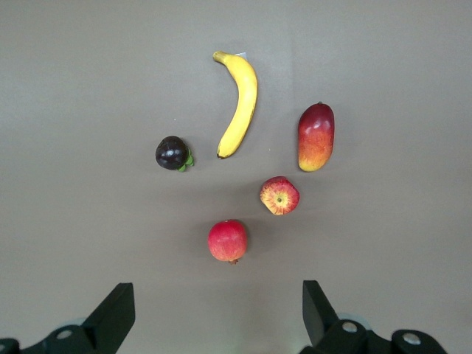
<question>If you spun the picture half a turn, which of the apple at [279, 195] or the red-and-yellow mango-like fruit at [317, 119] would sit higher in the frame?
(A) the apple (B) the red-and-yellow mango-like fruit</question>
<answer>A</answer>
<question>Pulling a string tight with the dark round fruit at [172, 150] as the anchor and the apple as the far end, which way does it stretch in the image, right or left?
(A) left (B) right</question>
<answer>B</answer>
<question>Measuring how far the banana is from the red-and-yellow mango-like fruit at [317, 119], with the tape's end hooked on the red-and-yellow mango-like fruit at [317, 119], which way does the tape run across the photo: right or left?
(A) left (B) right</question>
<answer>A</answer>
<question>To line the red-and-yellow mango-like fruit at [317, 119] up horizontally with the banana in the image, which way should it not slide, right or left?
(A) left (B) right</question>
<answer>B</answer>
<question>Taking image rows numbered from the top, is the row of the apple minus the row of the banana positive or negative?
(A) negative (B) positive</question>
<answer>B</answer>
